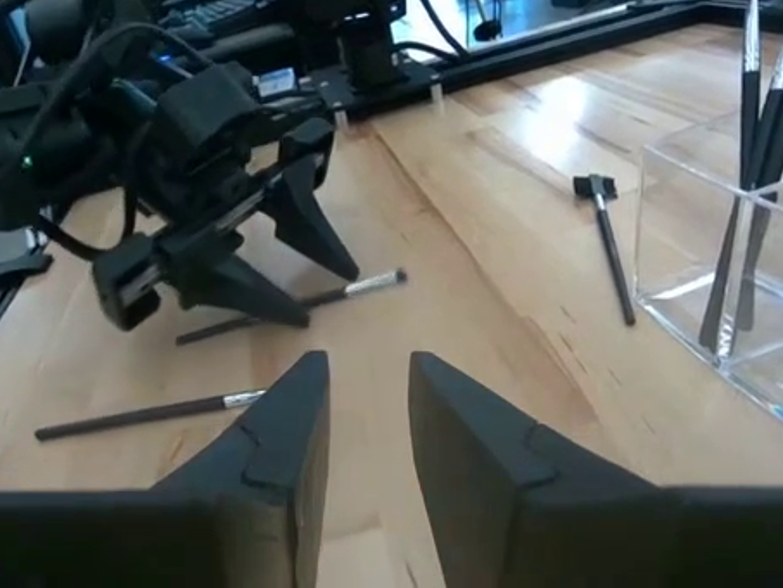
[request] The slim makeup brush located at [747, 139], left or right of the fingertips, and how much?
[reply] 6 inches to the right
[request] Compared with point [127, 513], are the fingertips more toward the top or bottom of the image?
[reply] top
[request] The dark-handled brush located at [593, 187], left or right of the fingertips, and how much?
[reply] 7 inches to the right
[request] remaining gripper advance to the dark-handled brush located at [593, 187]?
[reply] 10 inches
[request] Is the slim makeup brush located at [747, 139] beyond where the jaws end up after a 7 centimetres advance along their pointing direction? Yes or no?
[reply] yes
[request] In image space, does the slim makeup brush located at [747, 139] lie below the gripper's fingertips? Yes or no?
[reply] no
